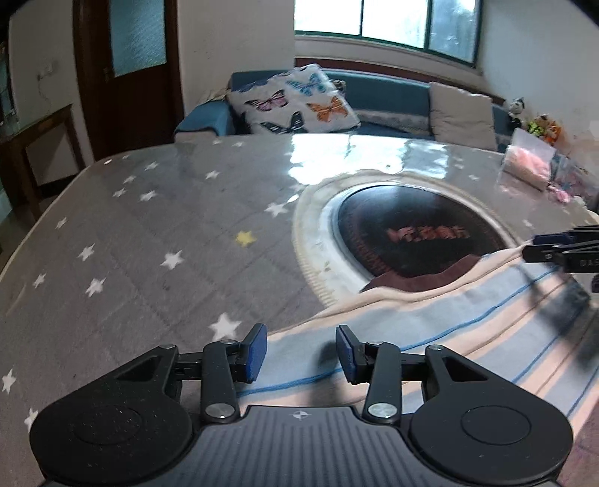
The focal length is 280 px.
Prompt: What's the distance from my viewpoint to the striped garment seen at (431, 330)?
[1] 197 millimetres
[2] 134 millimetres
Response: 1

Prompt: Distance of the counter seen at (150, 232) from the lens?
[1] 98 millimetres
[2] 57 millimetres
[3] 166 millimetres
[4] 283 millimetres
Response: 4

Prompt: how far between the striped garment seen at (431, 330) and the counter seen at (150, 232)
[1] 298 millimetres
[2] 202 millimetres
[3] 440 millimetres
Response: 1

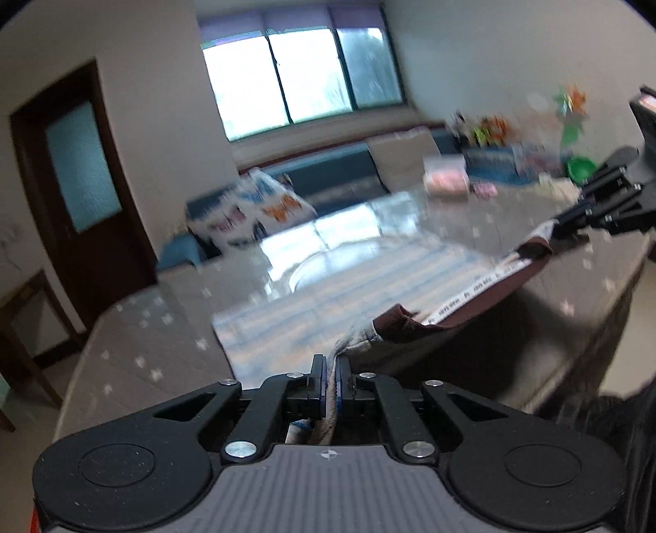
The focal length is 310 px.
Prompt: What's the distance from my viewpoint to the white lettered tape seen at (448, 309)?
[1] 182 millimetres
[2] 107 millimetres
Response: 1

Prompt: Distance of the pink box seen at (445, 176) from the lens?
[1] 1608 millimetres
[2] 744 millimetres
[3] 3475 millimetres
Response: 2

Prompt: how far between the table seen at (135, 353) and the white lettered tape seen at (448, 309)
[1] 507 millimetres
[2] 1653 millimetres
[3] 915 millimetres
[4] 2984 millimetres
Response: 1

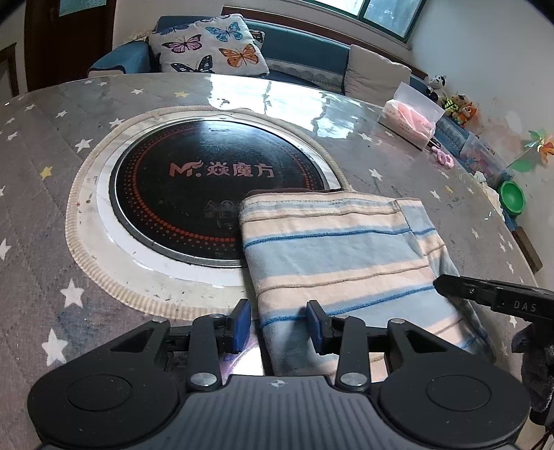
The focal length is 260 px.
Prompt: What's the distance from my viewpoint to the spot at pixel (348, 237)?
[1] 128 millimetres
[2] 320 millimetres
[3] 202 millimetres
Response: 3

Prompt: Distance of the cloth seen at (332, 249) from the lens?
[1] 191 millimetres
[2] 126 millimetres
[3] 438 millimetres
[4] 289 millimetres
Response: 1

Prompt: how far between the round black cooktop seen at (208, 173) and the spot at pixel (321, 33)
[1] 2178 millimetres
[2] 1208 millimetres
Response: 1

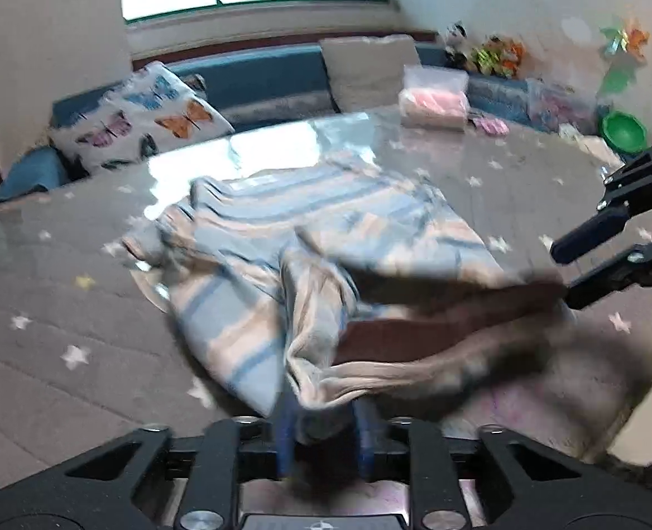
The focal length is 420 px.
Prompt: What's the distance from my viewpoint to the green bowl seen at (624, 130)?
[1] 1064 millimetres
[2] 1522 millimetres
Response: 2

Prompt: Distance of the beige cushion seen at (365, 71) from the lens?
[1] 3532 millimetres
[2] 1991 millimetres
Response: 2

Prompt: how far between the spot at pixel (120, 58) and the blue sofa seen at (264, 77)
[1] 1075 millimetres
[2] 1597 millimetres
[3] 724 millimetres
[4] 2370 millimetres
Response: 3

